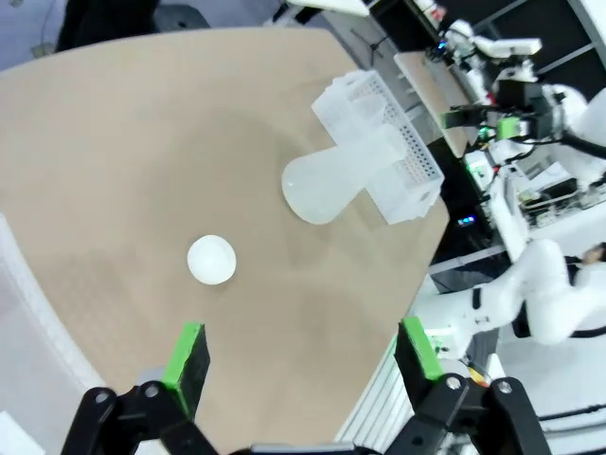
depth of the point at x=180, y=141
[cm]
38.7

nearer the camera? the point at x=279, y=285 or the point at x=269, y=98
point at x=279, y=285

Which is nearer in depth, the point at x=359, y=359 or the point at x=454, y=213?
point at x=359, y=359

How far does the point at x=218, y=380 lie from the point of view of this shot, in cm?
32.2

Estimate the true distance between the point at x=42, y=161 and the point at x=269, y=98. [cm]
36.5

